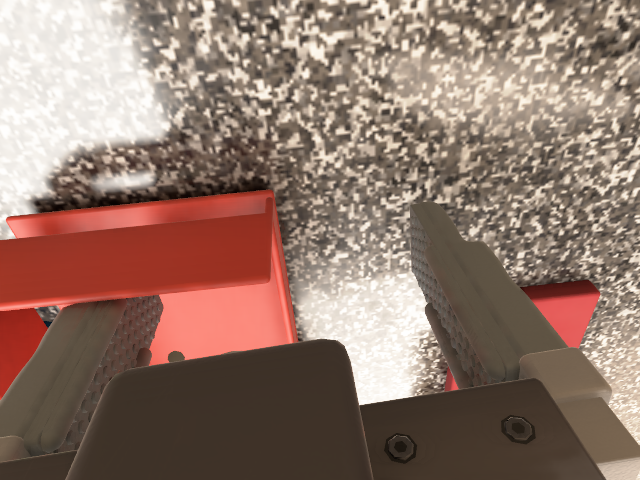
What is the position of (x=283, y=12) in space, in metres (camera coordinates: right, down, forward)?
(-0.011, -0.070, 0.133)

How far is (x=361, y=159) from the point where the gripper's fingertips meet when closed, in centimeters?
4.8

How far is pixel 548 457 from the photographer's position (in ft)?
0.198

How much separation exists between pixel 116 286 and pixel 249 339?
0.093 metres

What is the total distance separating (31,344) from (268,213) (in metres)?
0.104

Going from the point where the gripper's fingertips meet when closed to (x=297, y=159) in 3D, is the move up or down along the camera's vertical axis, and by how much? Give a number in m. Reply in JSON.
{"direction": "up", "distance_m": 0.037}

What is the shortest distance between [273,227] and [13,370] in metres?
0.105

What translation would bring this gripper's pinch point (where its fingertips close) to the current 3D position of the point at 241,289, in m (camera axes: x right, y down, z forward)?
(-0.020, 0.015, 0.029)

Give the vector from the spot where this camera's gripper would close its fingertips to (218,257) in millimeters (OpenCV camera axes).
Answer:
(-16, -1, -28)

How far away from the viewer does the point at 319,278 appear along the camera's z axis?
0.650 feet

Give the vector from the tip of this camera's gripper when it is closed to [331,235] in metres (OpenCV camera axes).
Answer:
(0.019, -0.008, 0.027)

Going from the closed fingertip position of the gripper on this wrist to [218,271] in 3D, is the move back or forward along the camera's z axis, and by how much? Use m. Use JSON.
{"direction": "back", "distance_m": 0.033}

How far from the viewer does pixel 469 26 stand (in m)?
0.139

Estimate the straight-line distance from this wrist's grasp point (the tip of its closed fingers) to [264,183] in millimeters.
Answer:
31

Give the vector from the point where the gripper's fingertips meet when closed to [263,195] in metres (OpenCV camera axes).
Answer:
(-0.007, -0.023, 0.002)

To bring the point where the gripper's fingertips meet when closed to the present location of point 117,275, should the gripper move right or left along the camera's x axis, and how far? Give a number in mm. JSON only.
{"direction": "left", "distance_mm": 45}

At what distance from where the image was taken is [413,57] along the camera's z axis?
0.143 metres

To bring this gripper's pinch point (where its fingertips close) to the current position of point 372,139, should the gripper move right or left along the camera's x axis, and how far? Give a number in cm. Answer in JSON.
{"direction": "right", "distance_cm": 3.4}

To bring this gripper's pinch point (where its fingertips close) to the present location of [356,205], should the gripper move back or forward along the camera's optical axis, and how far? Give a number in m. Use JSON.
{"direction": "forward", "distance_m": 0.019}

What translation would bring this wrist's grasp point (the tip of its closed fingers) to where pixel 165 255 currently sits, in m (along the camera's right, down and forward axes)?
(-0.033, -0.002, -0.025)
